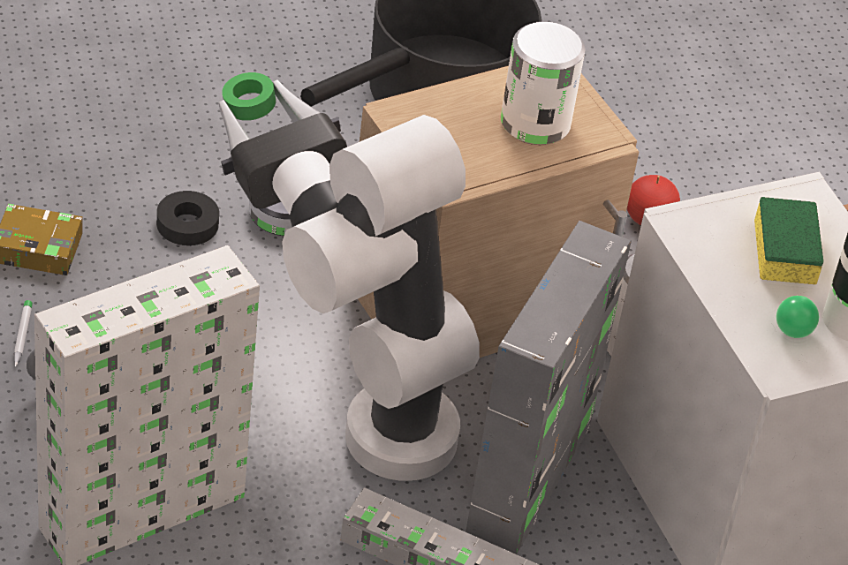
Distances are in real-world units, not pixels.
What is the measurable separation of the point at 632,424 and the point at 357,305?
35.6cm

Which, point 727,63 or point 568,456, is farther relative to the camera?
point 727,63

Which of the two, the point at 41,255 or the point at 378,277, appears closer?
the point at 378,277

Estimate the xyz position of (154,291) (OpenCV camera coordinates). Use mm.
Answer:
(-248, 9, 2200)

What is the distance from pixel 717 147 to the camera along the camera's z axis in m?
2.897

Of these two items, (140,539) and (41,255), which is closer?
(140,539)

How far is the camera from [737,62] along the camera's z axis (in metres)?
3.018

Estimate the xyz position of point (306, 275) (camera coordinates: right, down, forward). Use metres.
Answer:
(-0.113, -0.006, 2.307)

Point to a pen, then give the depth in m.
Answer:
(22, 330), 2.557 m

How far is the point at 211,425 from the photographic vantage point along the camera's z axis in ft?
7.618

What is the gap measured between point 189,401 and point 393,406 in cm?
22.4

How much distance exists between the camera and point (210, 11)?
2.985 meters

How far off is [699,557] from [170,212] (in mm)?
729

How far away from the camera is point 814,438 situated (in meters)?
2.257

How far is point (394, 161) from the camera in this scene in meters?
2.262

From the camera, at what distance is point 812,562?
2.418 m

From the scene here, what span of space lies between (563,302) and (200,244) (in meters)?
0.564

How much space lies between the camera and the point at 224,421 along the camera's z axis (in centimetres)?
233.0

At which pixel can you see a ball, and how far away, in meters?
(797, 316), 2.216 meters
